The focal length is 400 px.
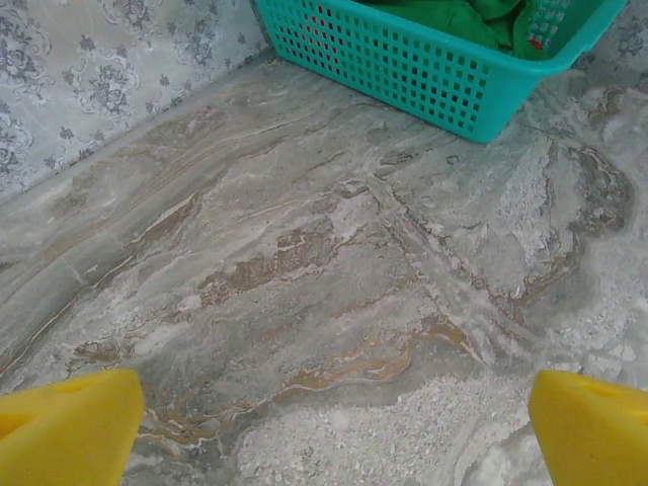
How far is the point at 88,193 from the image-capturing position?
357 mm

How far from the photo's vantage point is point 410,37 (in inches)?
12.84

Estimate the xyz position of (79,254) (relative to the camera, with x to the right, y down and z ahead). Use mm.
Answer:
(-201, 9, 318)

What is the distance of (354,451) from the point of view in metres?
0.233

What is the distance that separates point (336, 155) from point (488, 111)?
0.141 m

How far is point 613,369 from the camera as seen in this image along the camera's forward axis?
25.9 centimetres

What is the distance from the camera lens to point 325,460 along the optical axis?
230mm

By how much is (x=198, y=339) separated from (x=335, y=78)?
0.320 meters

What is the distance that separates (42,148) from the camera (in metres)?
0.371

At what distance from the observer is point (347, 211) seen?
342 millimetres

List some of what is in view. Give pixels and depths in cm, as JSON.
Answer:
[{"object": "marble table", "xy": [304, 253], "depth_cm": 31.6}]

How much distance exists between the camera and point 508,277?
301 mm

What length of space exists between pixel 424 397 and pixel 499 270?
0.118m

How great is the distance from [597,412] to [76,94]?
44.8 centimetres

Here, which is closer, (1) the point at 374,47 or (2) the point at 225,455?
(2) the point at 225,455

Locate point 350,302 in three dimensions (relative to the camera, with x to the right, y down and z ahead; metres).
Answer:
(0.016, 0.043, 0.290)

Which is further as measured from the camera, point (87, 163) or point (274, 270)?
point (87, 163)

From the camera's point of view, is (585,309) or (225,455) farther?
(585,309)
